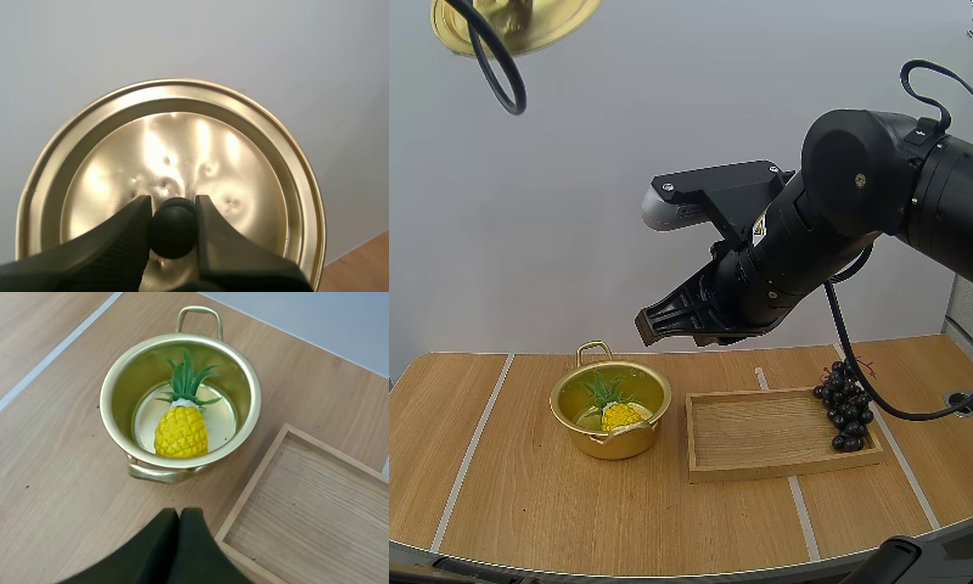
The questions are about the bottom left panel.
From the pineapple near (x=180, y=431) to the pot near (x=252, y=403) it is 0.078 meters.
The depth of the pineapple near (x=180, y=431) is 0.347 meters.
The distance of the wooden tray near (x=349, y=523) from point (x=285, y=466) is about 0.089 meters.
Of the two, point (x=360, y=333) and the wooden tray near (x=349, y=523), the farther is point (x=360, y=333).
